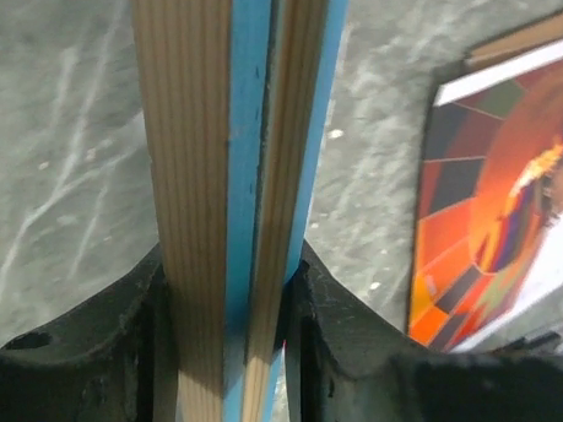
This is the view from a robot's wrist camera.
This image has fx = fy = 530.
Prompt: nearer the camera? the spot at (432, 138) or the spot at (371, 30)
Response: The spot at (371, 30)

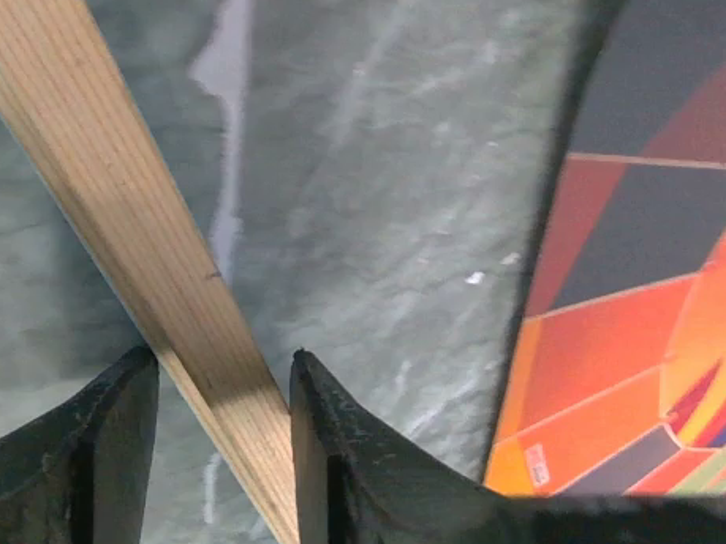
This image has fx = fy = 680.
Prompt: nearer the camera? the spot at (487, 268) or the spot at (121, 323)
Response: The spot at (121, 323)

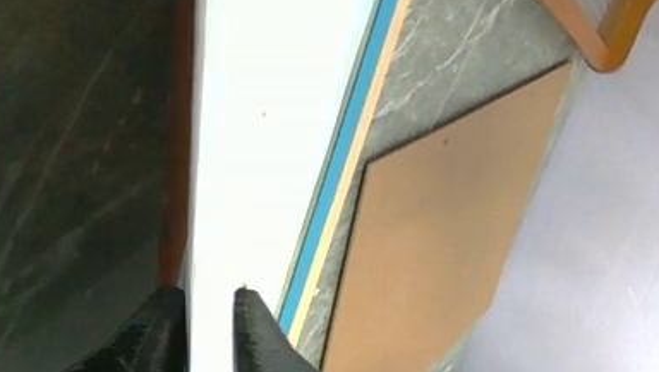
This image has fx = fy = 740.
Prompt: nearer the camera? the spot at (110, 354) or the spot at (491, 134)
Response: The spot at (110, 354)

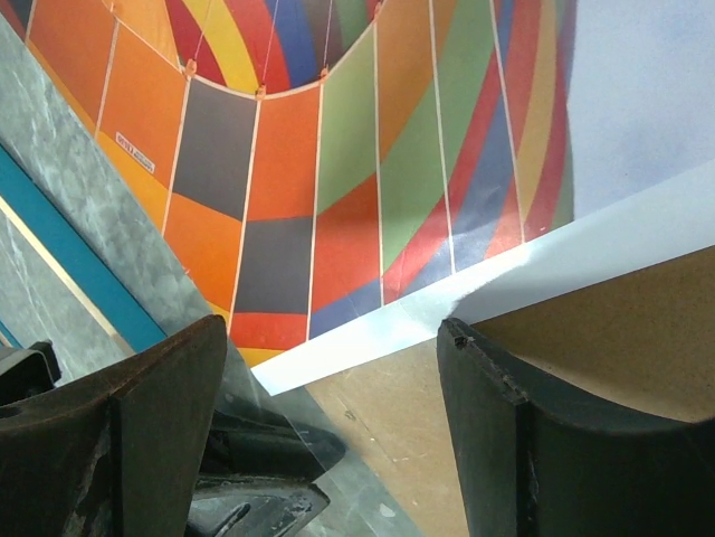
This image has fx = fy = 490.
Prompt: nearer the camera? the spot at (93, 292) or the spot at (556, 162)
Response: The spot at (556, 162)

